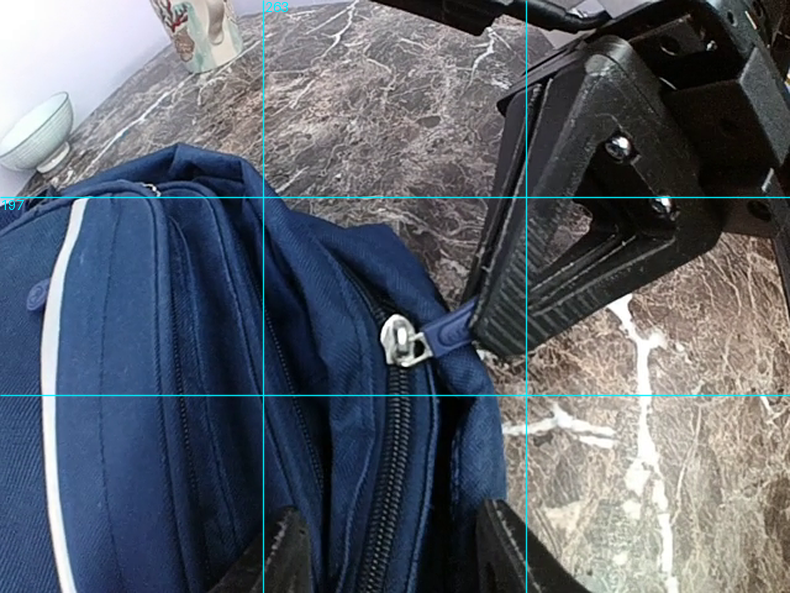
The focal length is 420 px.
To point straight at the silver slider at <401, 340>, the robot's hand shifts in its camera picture up.
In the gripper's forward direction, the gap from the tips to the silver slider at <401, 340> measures 3.7 centimetres.
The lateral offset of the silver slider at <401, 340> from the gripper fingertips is 0.2 centimetres to the right.
